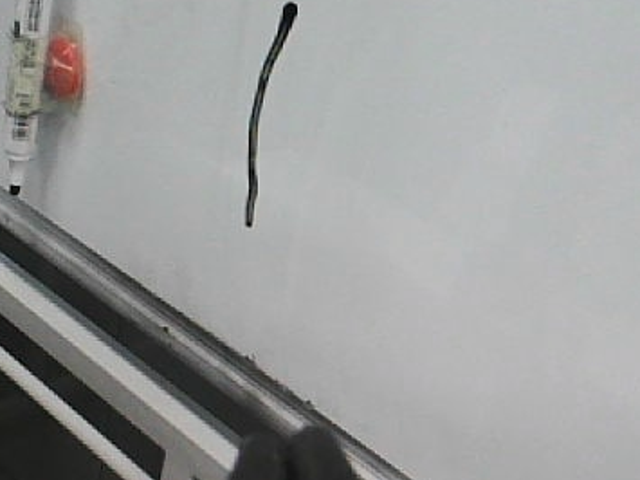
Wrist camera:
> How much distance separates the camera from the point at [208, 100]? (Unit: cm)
34.6 centimetres from the camera.
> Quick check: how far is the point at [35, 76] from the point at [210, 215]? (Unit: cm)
I'd say 10.3 centimetres.
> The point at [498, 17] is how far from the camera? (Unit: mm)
That's 262 millimetres.
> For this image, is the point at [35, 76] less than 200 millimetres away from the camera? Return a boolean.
false
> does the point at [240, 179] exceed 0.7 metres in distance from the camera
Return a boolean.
false
